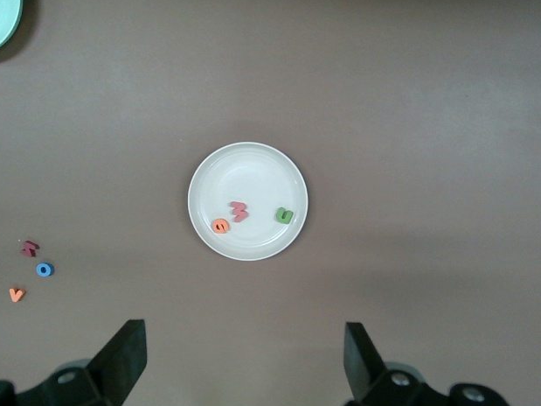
Ranking point column 422, row 385 and point column 387, row 195 by depth, the farther comes out as point column 387, row 195.
Taking depth into account, the beige plate located at column 247, row 170 and point column 422, row 385 are 48.8 centimeters apart.
Between point column 167, row 12 and point column 394, row 328, the one closer to the camera is point column 167, row 12.
The depth of the beige plate located at column 247, row 170 is 57.0 centimeters.
The distance between the lens and point column 104, row 335 is 62.4 centimeters.
The Euclidean distance from point column 91, row 214 to point column 167, row 12 measures 36.0 centimeters.
From the viewpoint of this photo, point column 91, row 214 is 58.8 centimeters away.
